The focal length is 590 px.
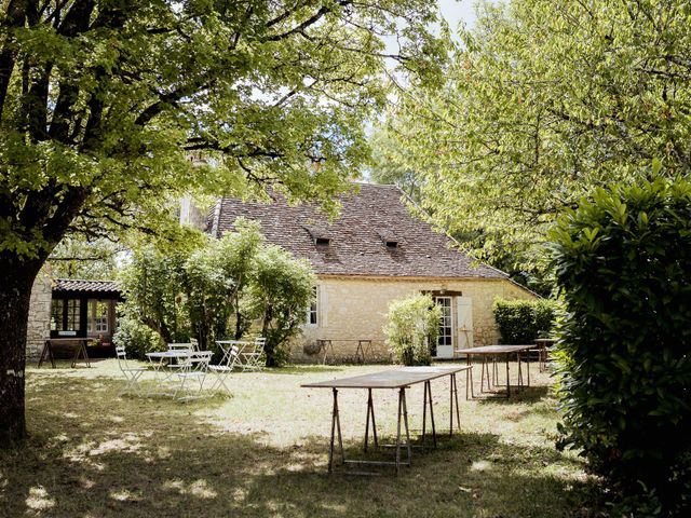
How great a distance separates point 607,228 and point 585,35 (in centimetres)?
393

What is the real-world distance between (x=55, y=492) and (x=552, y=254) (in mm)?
4732

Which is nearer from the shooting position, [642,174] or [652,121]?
[642,174]

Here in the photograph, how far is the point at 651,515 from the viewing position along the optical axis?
3.82m

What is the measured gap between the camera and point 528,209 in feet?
27.6

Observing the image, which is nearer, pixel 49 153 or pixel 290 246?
pixel 49 153

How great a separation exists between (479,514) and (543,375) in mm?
10124

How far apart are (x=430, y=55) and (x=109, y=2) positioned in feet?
13.3

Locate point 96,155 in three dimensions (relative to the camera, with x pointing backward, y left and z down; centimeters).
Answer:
(-546, 230, -95)

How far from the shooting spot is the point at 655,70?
20.2 ft

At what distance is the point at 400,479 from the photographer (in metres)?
5.49

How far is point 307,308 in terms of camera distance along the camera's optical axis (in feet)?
58.0

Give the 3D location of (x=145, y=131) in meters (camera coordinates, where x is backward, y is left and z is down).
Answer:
(-6.00, 2.04, -1.30)

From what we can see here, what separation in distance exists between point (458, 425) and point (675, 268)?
15.2 feet

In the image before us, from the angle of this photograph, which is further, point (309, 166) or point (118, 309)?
point (118, 309)

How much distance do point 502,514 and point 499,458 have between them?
1769 mm

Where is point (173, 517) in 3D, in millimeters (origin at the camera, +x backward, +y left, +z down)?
(-4629, 1352, 2031)

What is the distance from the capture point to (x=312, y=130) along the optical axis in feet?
23.1

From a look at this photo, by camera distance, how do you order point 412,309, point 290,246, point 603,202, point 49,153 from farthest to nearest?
point 290,246 → point 412,309 → point 49,153 → point 603,202

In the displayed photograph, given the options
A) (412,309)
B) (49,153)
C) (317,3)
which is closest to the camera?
(49,153)

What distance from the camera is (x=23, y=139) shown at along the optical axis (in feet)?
18.4

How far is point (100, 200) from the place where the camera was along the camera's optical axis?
8398 mm

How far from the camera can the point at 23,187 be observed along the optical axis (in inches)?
231
